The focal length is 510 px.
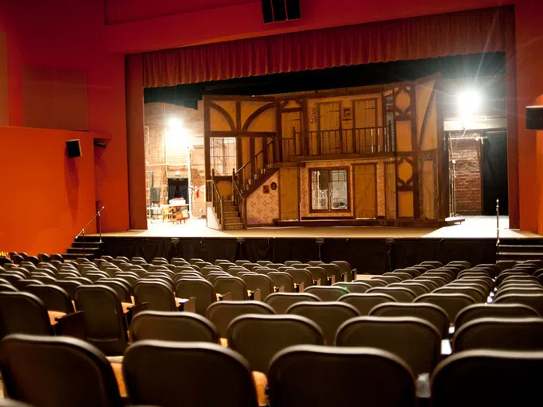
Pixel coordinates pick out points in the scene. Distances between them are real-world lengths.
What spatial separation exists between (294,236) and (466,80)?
864 centimetres

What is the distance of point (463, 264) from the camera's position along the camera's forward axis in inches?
339

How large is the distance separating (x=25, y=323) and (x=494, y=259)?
33.0 ft

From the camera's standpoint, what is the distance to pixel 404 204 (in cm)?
1734

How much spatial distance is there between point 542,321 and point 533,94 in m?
11.6

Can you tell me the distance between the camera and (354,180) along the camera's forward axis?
59.8ft

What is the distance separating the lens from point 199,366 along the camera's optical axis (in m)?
1.76

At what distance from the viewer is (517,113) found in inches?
491

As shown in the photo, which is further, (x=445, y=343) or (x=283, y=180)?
(x=283, y=180)

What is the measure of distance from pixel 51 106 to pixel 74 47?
197 cm

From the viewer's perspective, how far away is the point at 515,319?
90.9 inches

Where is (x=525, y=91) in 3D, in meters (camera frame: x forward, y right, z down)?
(12.35, 6.08, -2.69)

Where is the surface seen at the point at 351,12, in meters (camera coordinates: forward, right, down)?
(12.86, 2.01, -4.79)

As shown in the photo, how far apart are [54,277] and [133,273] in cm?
90

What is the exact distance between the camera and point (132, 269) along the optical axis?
24.1 ft

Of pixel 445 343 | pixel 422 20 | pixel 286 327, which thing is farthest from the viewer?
pixel 422 20

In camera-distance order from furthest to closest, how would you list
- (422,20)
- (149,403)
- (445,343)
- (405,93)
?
(405,93) > (422,20) > (445,343) > (149,403)

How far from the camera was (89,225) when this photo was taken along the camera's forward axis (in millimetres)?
15321

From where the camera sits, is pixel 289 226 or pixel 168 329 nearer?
pixel 168 329

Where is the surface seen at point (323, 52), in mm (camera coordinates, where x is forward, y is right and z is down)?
(13781, 1409, -4071)

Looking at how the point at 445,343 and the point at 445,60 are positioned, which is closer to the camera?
the point at 445,343

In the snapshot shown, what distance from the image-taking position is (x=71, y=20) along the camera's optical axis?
15411 mm

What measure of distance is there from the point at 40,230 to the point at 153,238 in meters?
3.07
